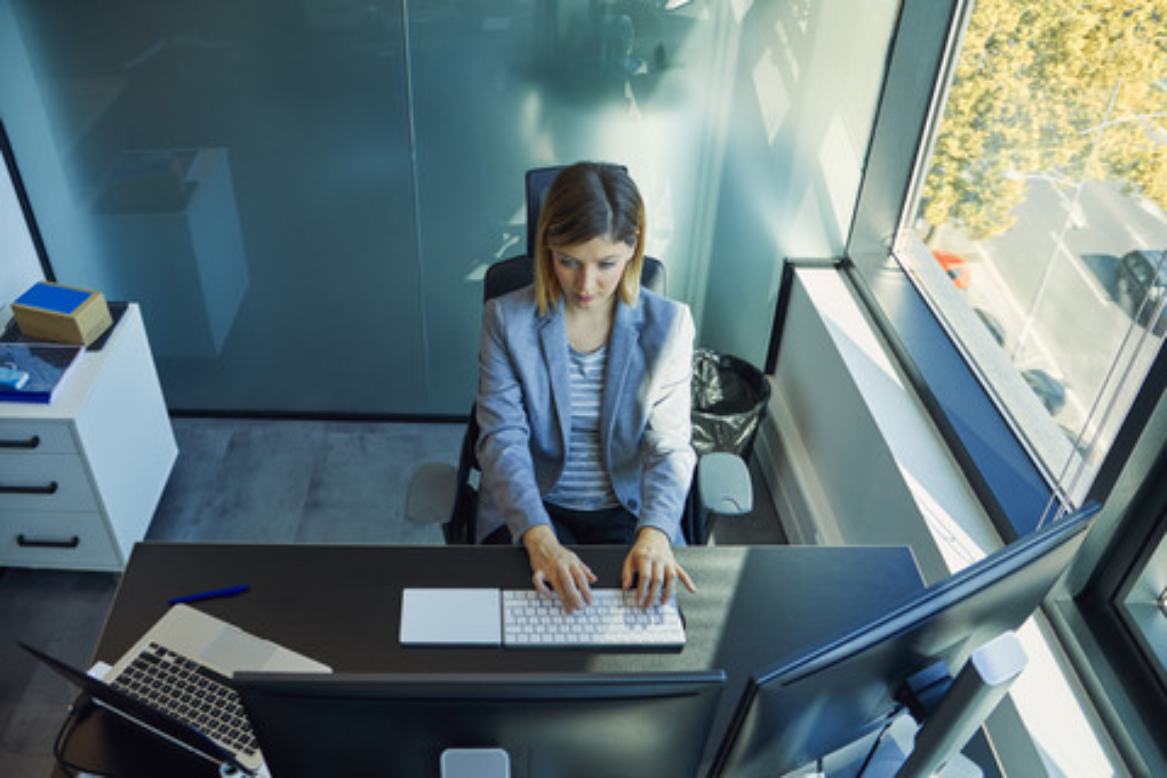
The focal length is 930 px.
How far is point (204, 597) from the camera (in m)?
1.641
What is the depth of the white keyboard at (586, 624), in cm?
161.8
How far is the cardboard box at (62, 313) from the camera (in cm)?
255.9
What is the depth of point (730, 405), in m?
2.969
